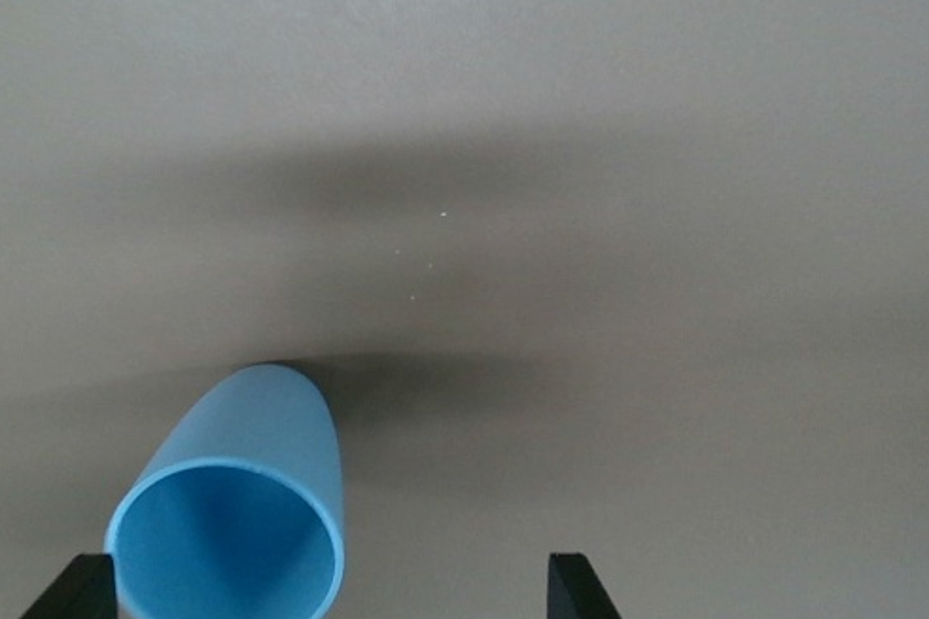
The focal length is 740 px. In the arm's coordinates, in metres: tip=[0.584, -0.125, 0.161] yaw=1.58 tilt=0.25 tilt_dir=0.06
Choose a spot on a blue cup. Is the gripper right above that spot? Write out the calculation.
Blue cup: pixel (226, 538)
Going straight down, the gripper lands at: (350, 319)
Offset right in the image: about -0.053 m
Offset up in the image: about -0.081 m
Image right, in the arm's axes = (cos(yaw), sin(yaw)) = (cos(1.58), sin(1.58)) = (-0.009, 1.000)
Image up, in the arm's axes = (-sin(yaw), cos(yaw)) = (-1.000, -0.009)
Move = offset right * image right + offset up * image up = -0.053 * (-0.009, 1.000) + (-0.081) * (-1.000, -0.009) = (0.081, -0.052) m
New position = tip + move = (0.584, -0.125) + (0.081, -0.052) = (0.665, -0.177) m
Length of the move = sqrt(0.081^2 + (-0.052)^2) = 0.096 m
Lined up (within 0.02 m)? 0.096 >= 0.02, so no
